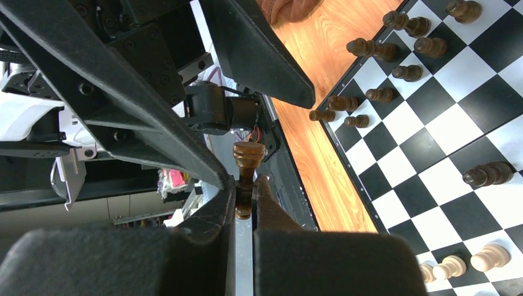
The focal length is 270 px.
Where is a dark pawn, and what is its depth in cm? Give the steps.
Location: (494, 172)
Endpoints: (486, 165), (489, 185)
Span in the image = sqrt((489 - 486)**2 + (185 - 165)**2) = 20 px
Physical span ~ 1.4 cm
Depth = focal length * physical span / span in the image = 270 * 1.4 / 20 = 18.9 cm
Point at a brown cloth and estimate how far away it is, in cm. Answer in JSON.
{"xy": [291, 12], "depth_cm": 39.1}
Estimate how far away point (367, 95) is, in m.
0.26
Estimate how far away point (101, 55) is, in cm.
10.2
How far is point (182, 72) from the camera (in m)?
0.17
